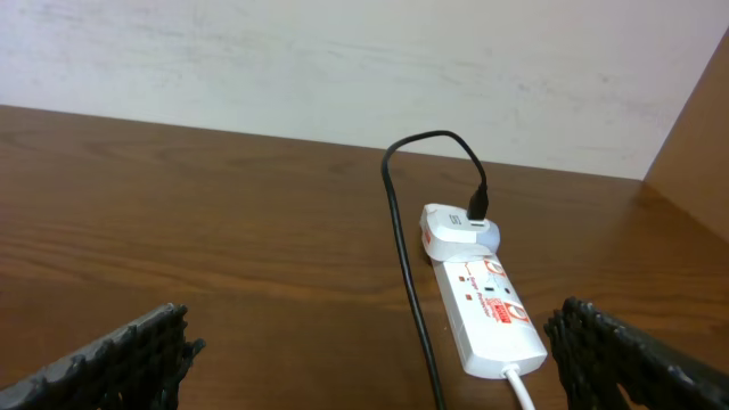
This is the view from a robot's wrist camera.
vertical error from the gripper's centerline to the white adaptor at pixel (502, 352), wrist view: down by 14.0 cm
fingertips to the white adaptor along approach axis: 12.9 cm
